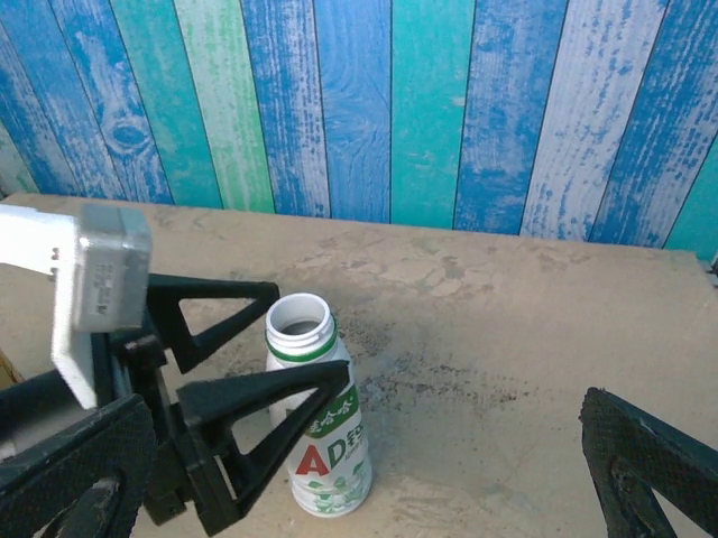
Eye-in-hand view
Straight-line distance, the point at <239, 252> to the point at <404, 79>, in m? approximately 0.322 metres
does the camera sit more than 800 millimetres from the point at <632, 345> no
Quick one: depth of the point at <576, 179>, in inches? approximately 22.6 inches
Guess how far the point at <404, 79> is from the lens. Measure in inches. approximately 21.6 inches
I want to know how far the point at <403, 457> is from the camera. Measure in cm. approximately 38.1 centimetres
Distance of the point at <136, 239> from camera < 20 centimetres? yes
